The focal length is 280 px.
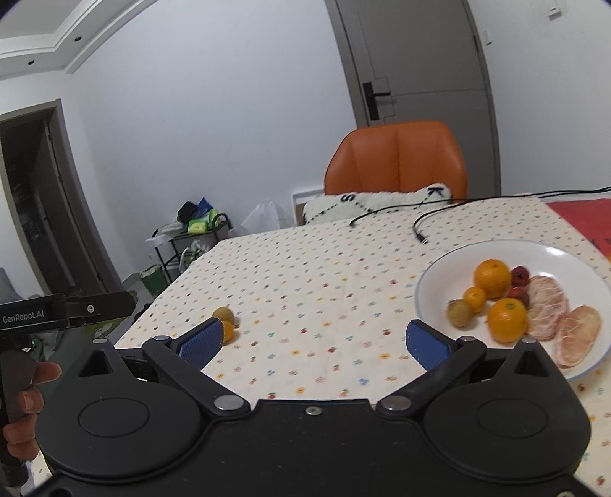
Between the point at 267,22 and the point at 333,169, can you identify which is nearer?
the point at 333,169

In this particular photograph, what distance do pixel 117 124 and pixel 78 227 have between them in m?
1.087

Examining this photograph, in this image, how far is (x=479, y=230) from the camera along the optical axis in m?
0.399

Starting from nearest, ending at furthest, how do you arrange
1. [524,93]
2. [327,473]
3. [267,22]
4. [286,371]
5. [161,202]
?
[327,473] < [286,371] < [524,93] < [267,22] < [161,202]

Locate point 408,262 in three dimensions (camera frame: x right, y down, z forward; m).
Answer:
(0.129, 0.012, 0.376)

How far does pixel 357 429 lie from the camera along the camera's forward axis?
4.9 cm

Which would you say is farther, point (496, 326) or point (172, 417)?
point (496, 326)

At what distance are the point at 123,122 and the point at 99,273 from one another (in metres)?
1.483

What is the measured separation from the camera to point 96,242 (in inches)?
82.99

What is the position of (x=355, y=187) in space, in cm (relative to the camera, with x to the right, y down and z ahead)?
(13.8, -22.0, 94.0)

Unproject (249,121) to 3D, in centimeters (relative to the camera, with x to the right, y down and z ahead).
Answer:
(-42.3, -85.6, 168.3)

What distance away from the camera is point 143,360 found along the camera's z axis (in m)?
0.075

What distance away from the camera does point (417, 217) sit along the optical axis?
50.7 centimetres

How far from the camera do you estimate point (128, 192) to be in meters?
2.095

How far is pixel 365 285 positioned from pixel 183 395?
313mm

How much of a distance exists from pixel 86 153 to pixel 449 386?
3085mm

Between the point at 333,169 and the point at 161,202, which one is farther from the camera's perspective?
the point at 161,202

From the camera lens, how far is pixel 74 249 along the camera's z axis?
2.185m

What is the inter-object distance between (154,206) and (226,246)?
1921 mm

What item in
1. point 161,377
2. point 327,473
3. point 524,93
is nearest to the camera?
point 327,473

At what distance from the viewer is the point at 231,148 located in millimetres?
1785

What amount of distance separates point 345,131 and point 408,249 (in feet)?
4.637

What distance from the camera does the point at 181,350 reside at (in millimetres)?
89
